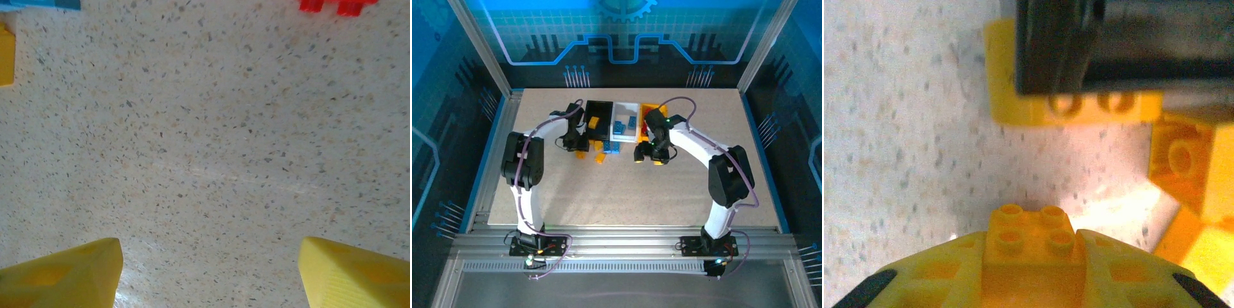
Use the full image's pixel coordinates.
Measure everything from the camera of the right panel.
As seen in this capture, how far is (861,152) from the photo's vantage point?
9.2cm

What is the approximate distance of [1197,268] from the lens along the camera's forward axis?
4.30 inches

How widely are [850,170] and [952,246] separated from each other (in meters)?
0.053

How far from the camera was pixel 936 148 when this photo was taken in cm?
9.4

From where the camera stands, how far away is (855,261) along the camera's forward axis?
0.349 feet

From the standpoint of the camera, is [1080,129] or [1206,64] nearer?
[1206,64]

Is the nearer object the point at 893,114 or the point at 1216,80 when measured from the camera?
the point at 1216,80

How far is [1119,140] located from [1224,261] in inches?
2.89

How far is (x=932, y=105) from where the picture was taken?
8.9 centimetres

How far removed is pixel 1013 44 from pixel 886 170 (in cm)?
6.7

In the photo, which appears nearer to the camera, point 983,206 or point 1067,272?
point 1067,272

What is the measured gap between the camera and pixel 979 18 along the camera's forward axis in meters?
0.082

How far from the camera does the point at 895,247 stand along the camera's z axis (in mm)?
106

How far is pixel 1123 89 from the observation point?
60mm

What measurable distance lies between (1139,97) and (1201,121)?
2.0cm

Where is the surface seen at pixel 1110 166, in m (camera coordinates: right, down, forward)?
(0.035, 0.006, 0.105)

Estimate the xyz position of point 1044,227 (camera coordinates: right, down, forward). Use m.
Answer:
(0.005, 0.026, 0.089)
